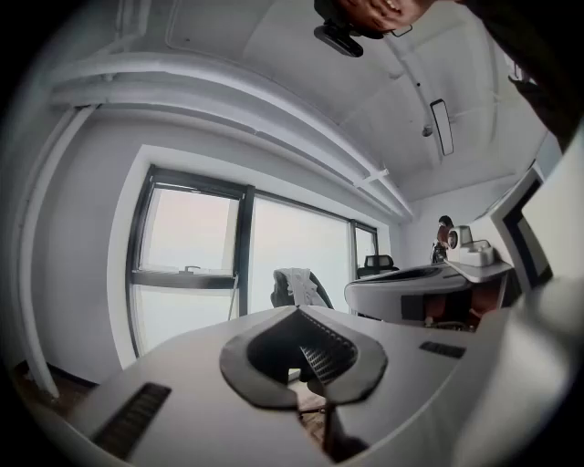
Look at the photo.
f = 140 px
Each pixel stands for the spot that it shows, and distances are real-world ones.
Q1. Distance, the spot at pixel [337, 192] to the spot at pixel [313, 275]? Reply in plain English.
A1. I get 1.04 m.

Q2. Distance, the spot at pixel [303, 235] to the spot at pixel [194, 221]? Reply in plain English.
A2. I get 1.14 m.

Q3. Distance, the spot at pixel [328, 138] to the spot at pixel [253, 221]? Reply in plain English.
A3. I get 1.01 m.

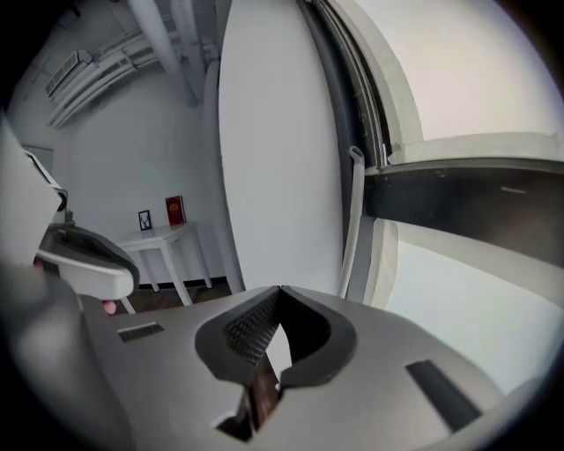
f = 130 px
Q4. Distance, the spot at pixel [360, 149] to the spot at pixel [199, 120]? Reply in plain English.
A4. I get 1.55 m.

Q5. Distance, the spot at pixel [175, 145] to the spot at pixel [251, 110]? Reply in plain English.
A5. I get 1.43 m.

Q6. Distance, the spot at pixel [395, 272] to the spot at pixel [397, 239]? Reply in plain English.
A6. I get 0.09 m.

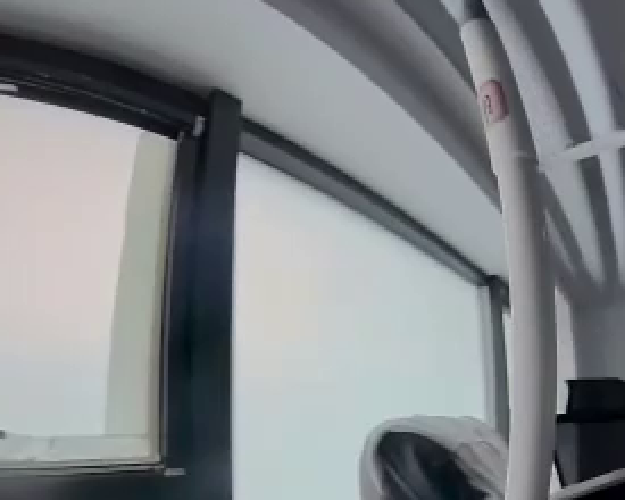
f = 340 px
Q7. Distance, the spot at pixel [592, 342] to the spot at pixel [439, 103]? Reply in plain English.
A7. I get 2.63 m.

Q8. Distance, the spot at pixel [198, 171] to the spot at pixel [503, 101]? Reply in plain English.
A8. I get 0.67 m.

Q9. Distance, the spot at pixel [321, 332] to the spot at pixel [569, 412]? Reply in plain English.
A9. I get 1.08 m.

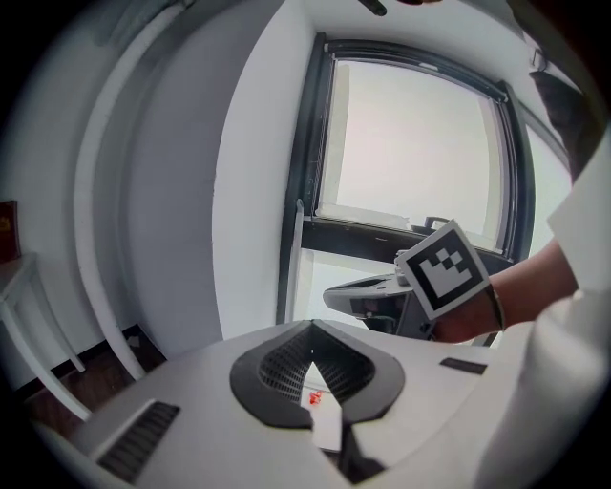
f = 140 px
Q10. Distance, the spot at pixel [360, 181] to the spot at pixel [185, 330]? Reply in plain English.
A10. I get 0.68 m.

Q11. Distance, the spot at pixel [356, 145] to the spot at pixel [255, 116]? Reply in plain English.
A11. I get 0.37 m.

Q12. Distance, the spot at pixel [266, 211] to the spot at pixel [191, 138]? Reply in plain English.
A12. I get 0.21 m.

